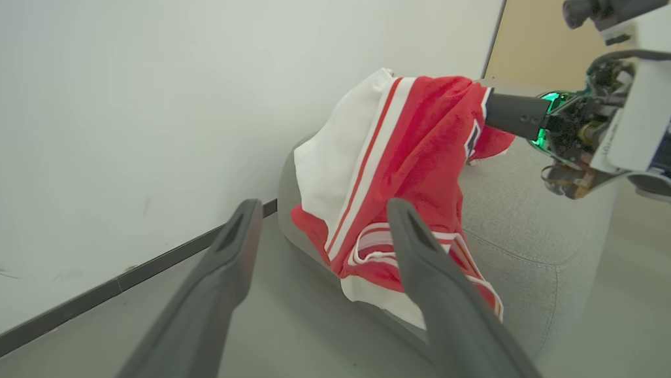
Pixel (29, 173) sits 49.0 centimetres from the camera.
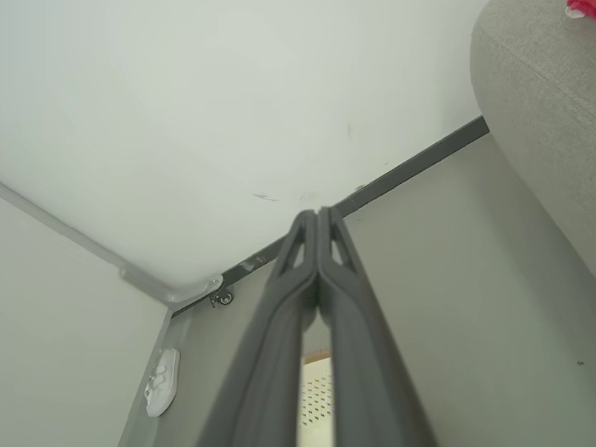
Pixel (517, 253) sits 56.8 centimetres from the camera.
